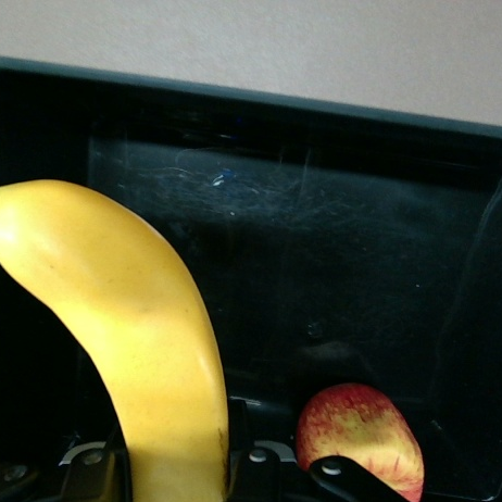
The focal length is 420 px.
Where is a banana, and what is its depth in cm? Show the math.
Location: (135, 326)
Endpoints: (1, 187), (224, 476)
Size in the image = sqrt((224 - 1)^2 + (476 - 187)^2) = 365 px
Actual size: about 10.6 cm
Depth = focal length * actual size / size in the image = 420 * 10.6 / 365 = 12.2 cm
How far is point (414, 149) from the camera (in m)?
0.204
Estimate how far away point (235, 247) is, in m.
0.255
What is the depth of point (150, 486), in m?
0.121
